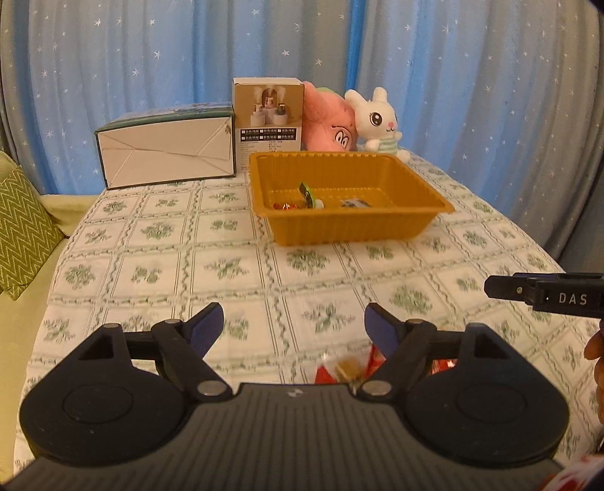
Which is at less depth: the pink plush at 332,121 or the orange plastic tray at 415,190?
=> The orange plastic tray.
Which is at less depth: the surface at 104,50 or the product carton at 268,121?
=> The product carton at 268,121.
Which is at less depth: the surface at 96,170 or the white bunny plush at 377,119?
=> The white bunny plush at 377,119.
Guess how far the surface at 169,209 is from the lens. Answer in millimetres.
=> About 430 mm.
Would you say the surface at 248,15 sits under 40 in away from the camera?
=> Yes.
